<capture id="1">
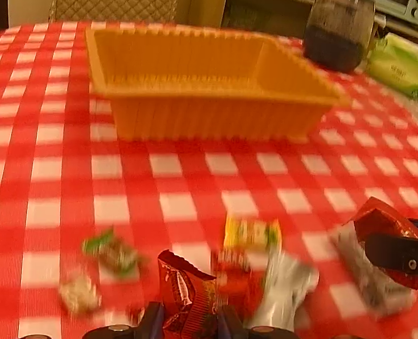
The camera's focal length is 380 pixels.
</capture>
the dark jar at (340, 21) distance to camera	0.639 m
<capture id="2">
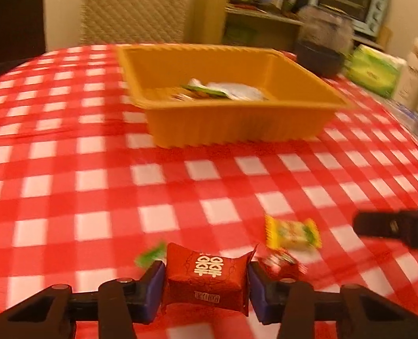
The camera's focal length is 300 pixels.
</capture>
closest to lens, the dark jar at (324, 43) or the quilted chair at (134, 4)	The dark jar
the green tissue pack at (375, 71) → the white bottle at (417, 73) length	0.137 m
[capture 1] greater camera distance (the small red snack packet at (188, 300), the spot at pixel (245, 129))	The spot at pixel (245, 129)
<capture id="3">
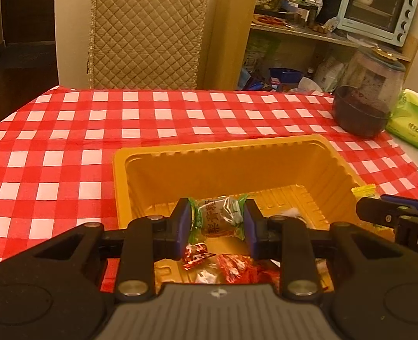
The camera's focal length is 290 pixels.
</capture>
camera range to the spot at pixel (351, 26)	0.998 m
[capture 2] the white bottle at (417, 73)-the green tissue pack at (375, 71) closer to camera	The white bottle
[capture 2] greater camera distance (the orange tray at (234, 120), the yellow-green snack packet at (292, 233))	The orange tray
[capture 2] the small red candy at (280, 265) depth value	0.197 m
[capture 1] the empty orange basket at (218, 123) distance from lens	0.385 m
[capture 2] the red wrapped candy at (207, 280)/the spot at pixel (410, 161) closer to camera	The red wrapped candy at (207, 280)
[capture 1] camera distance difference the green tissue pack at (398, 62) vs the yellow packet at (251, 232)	0.415 m
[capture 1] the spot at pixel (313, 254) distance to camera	0.298 m
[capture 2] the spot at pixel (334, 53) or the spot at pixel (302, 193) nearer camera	The spot at pixel (302, 193)
